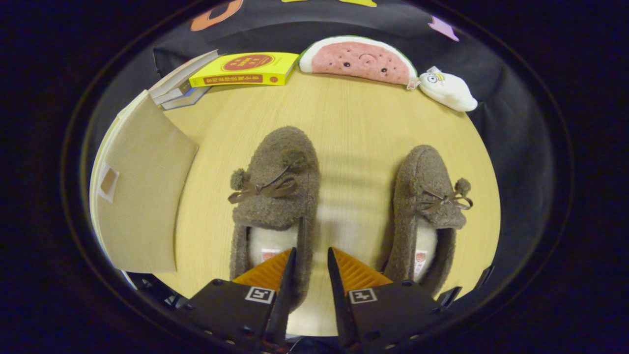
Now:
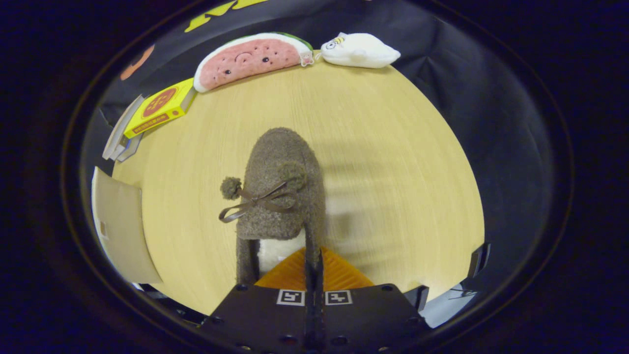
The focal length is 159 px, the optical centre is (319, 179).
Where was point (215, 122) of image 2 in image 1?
[335, 109]
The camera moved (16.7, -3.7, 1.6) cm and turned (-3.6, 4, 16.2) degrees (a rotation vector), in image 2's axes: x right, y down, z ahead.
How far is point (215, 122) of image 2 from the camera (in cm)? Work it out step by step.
Same point in image 1: (335, 109)
Lens distortion: too large to triangulate
Estimated depth ≈ 23.7 cm
